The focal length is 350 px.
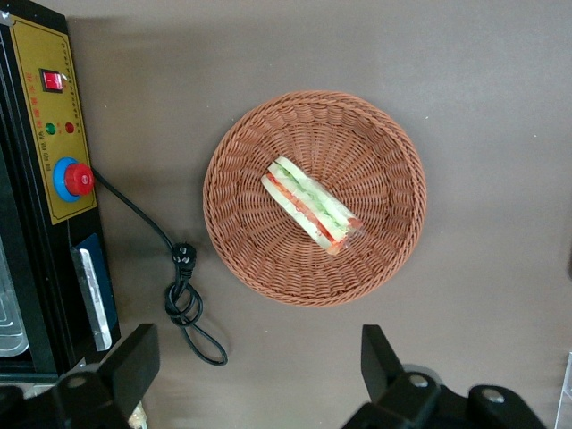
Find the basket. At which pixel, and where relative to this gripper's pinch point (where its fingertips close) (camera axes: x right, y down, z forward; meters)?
(232, 232), offset (-0.068, -0.033, 0.338)

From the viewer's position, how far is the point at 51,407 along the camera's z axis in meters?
0.096

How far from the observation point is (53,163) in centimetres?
42.3

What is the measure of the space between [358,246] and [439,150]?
17.6 centimetres

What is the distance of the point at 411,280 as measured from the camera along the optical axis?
541mm

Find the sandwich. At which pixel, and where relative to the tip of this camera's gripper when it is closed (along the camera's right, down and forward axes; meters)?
(312, 205), offset (0.041, -0.069, 0.256)

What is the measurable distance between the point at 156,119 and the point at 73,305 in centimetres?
27.6

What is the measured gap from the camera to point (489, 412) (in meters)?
0.089

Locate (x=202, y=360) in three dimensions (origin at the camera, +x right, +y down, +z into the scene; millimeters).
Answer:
(-150, 246, 602)

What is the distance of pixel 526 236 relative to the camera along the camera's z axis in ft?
1.682

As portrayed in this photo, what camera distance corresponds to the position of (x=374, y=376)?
12.4 cm

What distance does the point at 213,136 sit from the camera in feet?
1.618

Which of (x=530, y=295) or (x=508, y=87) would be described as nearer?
(x=508, y=87)

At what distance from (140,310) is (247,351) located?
0.630 feet

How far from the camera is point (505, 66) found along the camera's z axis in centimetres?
45.1

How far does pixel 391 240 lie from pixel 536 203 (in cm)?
22.0

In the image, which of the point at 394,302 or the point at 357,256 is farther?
the point at 394,302

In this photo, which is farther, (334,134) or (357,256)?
(357,256)

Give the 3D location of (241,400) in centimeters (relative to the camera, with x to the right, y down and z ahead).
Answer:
(-8.4, 32.8, 62.2)
